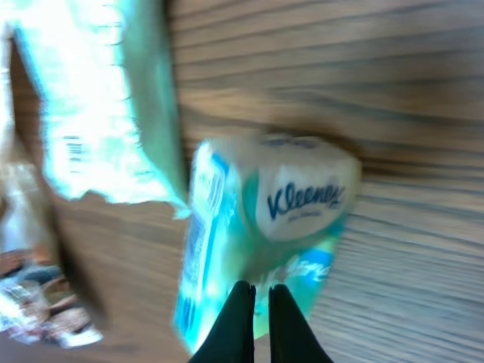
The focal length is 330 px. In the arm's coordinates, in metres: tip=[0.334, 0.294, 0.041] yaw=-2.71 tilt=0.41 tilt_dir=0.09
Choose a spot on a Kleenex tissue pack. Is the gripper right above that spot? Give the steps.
Kleenex tissue pack: pixel (275, 182)
Spot straight below the gripper: (315, 231)
Offset right in the picture ≈ -0.002 m
Offset up in the picture ≈ 0.034 m
Picture right, in the arm's axes = (cos(yaw), sin(yaw)) = (cos(-2.71), sin(-2.71)) = (-0.908, -0.418)
Picture up, in the arm's axes = (-sin(yaw), cos(yaw)) = (0.418, -0.908)
Move = offset right × picture right + offset up × picture up = -0.002 × (-0.908, -0.418) + 0.034 × (0.418, -0.908) = (0.016, -0.030) m
New position = tip + move = (0.334, 0.294) + (0.016, -0.030) = (0.350, 0.264) m
Length of the move = √(0.016² + (-0.030)²) = 0.034 m
Lined up (within 0.02 m)? 0.034 ≥ 0.02, so no
